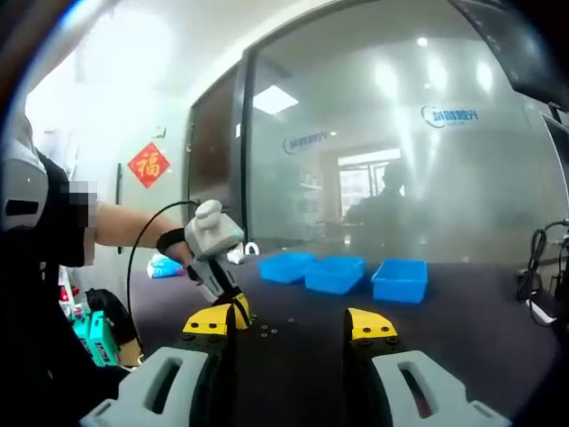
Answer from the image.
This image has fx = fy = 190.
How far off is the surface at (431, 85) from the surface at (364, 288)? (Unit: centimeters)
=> 78.7 cm
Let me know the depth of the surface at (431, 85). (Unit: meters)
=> 0.443 m
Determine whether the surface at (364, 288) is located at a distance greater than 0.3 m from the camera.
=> yes
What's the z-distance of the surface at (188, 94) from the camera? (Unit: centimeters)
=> 166.7 cm
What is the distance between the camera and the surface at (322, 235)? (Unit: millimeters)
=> 785 mm
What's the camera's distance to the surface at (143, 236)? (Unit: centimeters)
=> 24.3 cm
